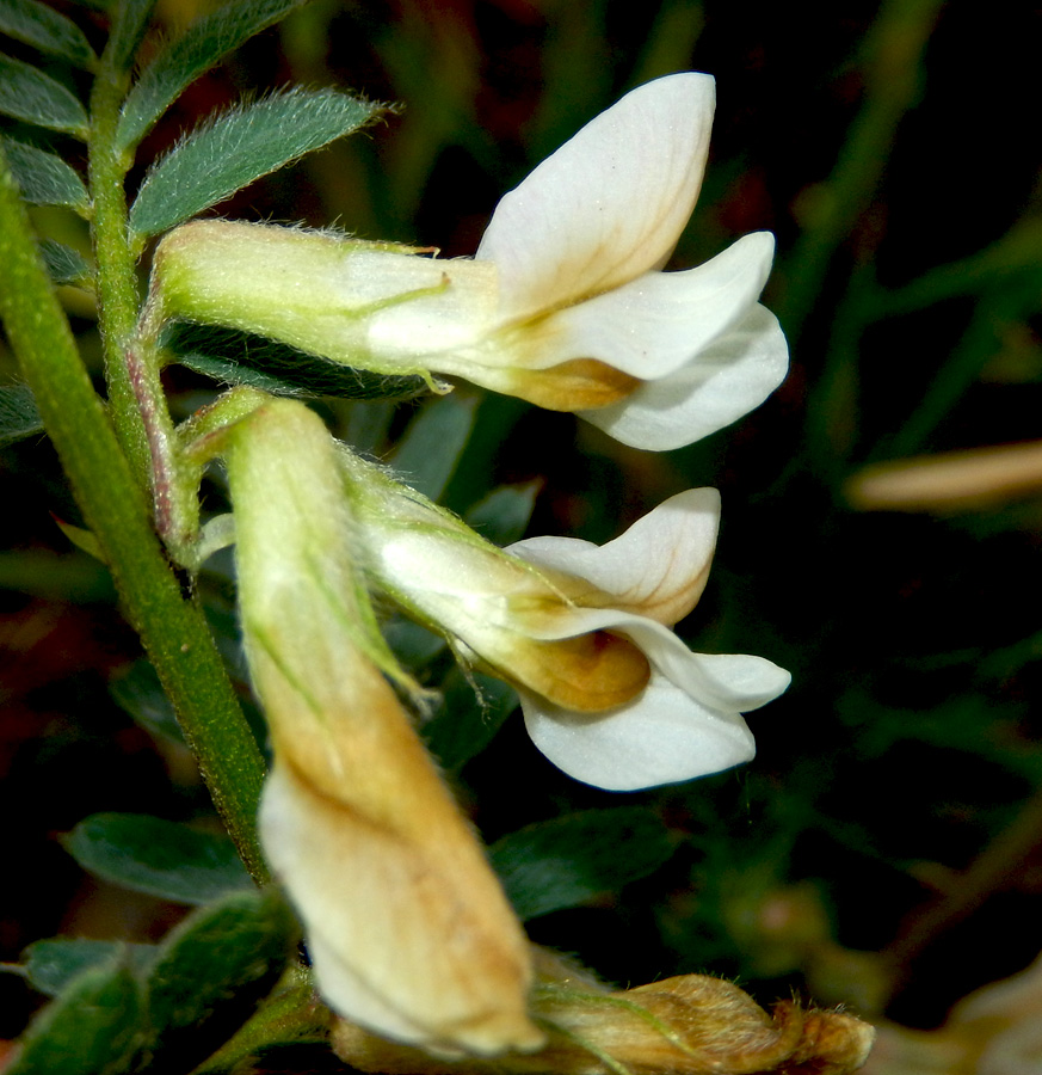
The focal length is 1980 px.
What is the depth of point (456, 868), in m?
0.05
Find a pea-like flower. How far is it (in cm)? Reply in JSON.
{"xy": [528, 287], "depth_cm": 6.2}
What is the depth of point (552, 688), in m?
0.06
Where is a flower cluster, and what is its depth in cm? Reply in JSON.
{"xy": [457, 583], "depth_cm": 6.3}
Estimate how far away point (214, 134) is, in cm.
6.8
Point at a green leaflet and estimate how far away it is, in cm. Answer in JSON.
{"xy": [242, 152], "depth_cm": 6.7}
